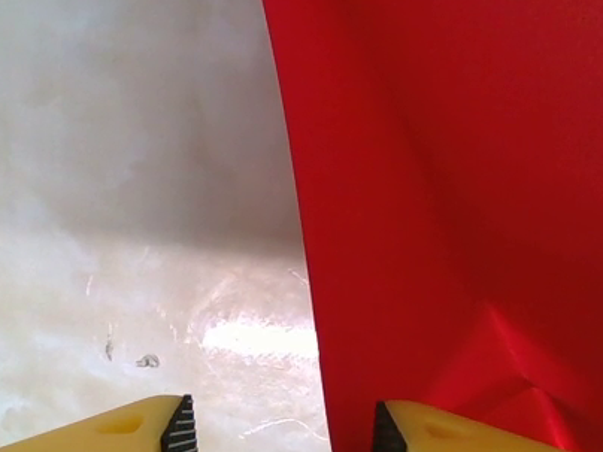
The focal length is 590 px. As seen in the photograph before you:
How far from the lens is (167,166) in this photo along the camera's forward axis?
0.407 feet

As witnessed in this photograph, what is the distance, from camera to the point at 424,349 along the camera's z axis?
0.115m

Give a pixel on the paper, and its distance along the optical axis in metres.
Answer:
[529,148], 0.104 metres

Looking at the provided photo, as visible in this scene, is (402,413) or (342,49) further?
(342,49)

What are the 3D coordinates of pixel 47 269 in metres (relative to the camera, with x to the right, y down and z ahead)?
(-0.059, 0.010, 0.134)

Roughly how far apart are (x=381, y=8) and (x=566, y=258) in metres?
0.057

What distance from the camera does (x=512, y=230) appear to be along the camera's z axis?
11.1 centimetres

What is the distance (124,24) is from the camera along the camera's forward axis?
4.57 inches

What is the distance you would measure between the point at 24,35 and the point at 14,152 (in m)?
0.026

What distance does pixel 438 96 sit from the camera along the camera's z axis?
106mm

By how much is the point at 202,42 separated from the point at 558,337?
0.091 metres

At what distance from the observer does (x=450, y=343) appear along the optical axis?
117 mm

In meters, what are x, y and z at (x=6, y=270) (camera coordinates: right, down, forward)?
(-0.069, 0.011, 0.135)

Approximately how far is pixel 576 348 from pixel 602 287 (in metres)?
0.014

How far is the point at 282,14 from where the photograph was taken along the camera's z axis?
10.4 centimetres

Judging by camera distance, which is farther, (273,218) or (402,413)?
(273,218)

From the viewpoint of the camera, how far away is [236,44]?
0.379ft

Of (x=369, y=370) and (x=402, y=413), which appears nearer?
(x=402, y=413)
